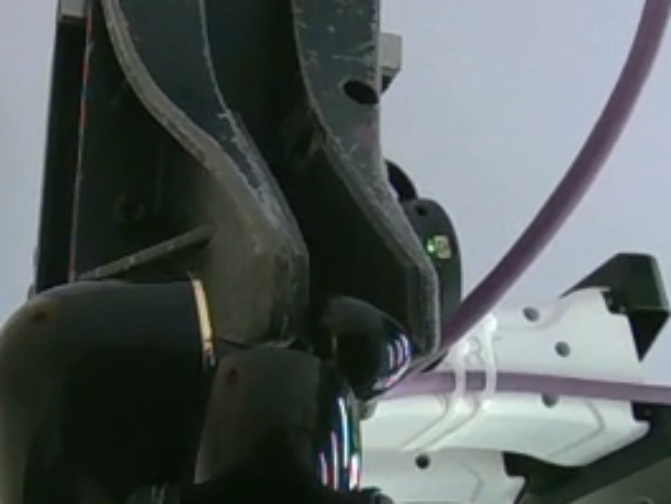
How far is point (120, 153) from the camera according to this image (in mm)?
224

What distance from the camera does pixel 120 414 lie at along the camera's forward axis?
0.138m

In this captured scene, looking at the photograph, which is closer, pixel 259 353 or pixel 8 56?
pixel 259 353

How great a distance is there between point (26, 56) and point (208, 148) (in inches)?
23.91

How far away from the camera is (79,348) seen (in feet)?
0.452

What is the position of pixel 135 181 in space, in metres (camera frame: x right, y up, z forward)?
(-0.041, 0.014, 0.223)

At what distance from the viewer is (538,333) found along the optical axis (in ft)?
1.578

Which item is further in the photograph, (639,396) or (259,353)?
(639,396)

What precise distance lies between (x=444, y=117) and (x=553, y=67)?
0.082 m

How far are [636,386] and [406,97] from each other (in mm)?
358

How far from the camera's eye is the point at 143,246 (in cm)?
22.0

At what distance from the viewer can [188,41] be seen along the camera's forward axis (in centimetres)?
22.0

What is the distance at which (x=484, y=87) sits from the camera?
79.7 cm

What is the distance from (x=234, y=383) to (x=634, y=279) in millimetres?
421

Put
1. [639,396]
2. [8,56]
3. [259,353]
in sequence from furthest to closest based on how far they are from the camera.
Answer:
[8,56] → [639,396] → [259,353]

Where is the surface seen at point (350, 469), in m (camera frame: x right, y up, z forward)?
(0.002, -0.027, 0.136)

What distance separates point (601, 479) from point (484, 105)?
1.166ft

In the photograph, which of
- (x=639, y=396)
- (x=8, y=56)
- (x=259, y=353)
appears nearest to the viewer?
(x=259, y=353)

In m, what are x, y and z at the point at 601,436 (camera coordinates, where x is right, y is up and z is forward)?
(0.119, -0.084, 0.495)

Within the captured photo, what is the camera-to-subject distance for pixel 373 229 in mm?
172

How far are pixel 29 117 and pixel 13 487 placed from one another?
2.187ft

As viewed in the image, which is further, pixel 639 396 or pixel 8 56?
pixel 8 56

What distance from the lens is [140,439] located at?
0.138 m
